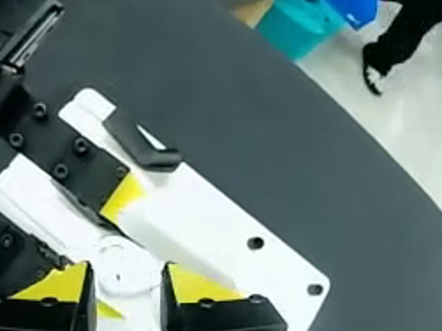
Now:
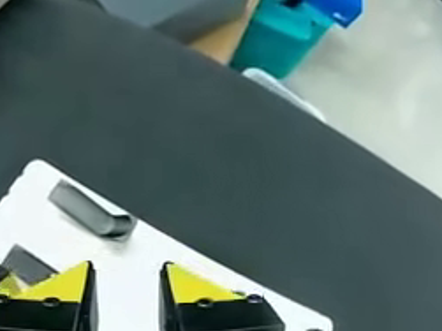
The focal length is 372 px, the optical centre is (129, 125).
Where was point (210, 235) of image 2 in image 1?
[238, 183]
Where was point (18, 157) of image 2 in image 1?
[70, 83]
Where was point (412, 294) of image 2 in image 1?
[397, 275]
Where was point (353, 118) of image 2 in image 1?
hidden
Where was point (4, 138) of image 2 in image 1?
[57, 65]
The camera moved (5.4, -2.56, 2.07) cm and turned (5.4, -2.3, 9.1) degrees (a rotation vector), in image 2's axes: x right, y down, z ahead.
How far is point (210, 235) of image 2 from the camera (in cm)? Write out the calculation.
In image 1: (238, 183)
Lens distortion: too large to triangulate
Depth by eye ≈ 29.4 cm
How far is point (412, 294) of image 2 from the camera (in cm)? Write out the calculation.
In image 1: (397, 275)
Lens distortion: too large to triangulate
Depth by eye ≈ 27.0 cm
